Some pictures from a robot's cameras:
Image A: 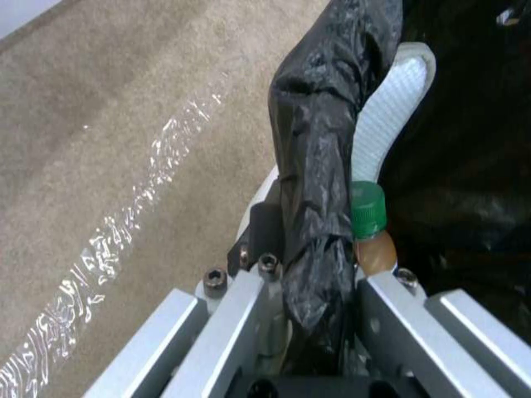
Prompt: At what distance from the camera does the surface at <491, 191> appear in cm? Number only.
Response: 18.4

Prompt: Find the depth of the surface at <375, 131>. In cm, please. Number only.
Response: 17.4

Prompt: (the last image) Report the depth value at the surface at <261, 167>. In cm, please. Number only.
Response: 45.2

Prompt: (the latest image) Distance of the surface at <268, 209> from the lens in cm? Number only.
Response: 11.5

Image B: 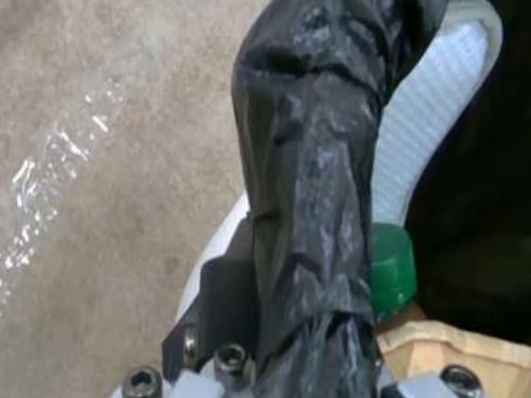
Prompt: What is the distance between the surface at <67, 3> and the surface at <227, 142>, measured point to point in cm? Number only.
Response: 21.8

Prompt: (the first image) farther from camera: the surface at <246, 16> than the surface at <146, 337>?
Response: yes

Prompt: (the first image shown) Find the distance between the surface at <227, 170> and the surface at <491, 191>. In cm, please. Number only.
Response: 32.6

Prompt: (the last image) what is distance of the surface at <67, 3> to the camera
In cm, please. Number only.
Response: 51.3

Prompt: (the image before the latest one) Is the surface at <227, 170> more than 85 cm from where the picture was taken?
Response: no

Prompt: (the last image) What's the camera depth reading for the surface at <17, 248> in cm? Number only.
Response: 38.9

